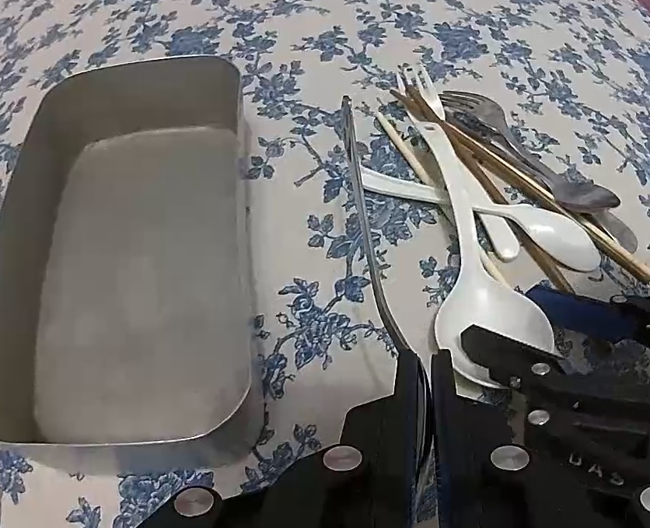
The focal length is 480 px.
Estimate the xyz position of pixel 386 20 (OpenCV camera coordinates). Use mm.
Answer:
(47, -216, 385)

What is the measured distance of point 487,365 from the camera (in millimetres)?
183

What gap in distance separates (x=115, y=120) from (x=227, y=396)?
7.37 inches

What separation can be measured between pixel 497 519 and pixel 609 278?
22.8 cm

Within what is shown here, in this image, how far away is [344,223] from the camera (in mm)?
259

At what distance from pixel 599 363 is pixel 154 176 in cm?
27.1

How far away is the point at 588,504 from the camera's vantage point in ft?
0.20

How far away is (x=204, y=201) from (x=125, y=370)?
0.337ft

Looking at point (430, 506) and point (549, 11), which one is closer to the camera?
point (430, 506)

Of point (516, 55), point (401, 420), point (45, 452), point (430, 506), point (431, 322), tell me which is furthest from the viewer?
point (516, 55)

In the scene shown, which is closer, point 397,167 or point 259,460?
point 259,460

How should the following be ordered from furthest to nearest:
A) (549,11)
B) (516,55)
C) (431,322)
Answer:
(549,11) > (516,55) > (431,322)

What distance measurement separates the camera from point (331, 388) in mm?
209

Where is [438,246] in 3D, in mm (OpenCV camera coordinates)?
(61, -9, 253)

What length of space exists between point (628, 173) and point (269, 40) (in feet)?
0.99

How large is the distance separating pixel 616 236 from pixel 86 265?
31.0 cm

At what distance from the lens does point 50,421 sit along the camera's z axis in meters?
0.19

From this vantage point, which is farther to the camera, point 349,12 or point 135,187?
point 349,12

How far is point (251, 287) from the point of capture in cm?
23.7

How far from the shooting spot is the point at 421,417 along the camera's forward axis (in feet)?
0.33

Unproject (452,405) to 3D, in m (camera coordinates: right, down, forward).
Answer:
(0.026, 0.030, 0.096)

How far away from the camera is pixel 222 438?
158 mm

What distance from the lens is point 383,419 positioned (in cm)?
9.6
